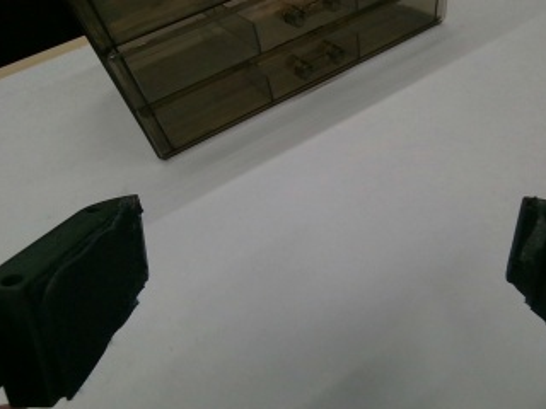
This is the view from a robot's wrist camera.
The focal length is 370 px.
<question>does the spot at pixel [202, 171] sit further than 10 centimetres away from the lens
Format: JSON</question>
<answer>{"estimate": true}</answer>
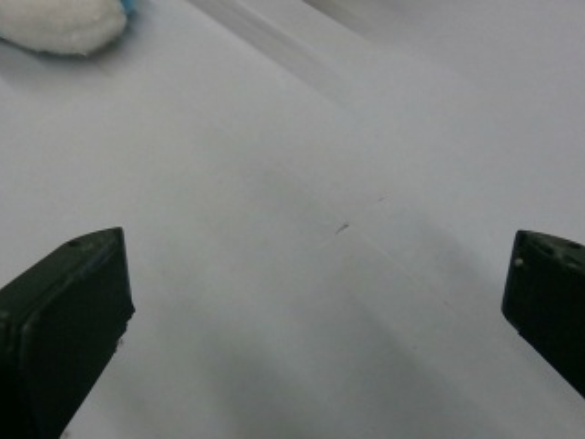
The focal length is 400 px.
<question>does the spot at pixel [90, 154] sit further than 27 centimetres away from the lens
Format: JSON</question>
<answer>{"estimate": false}</answer>
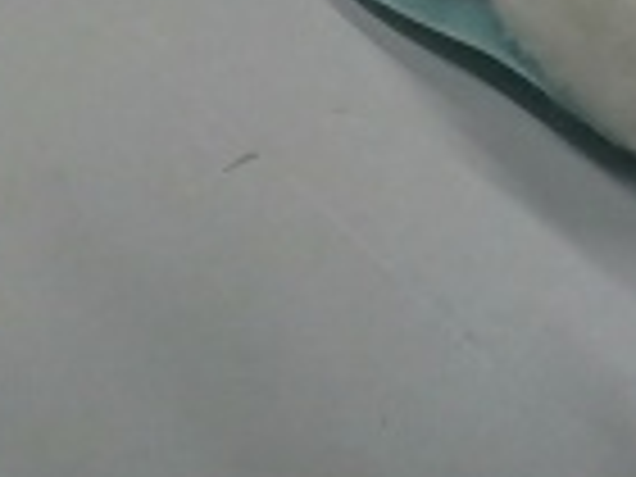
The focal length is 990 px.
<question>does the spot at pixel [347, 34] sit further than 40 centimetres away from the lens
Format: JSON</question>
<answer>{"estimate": false}</answer>
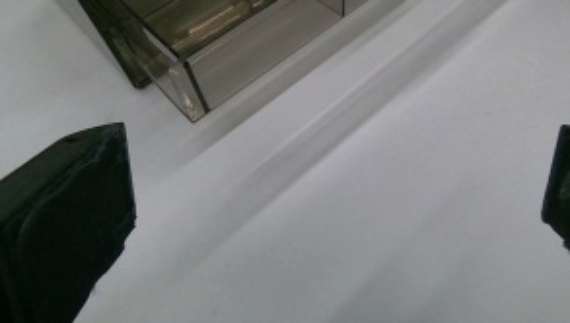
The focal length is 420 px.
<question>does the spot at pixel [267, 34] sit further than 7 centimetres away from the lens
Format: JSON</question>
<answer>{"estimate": true}</answer>
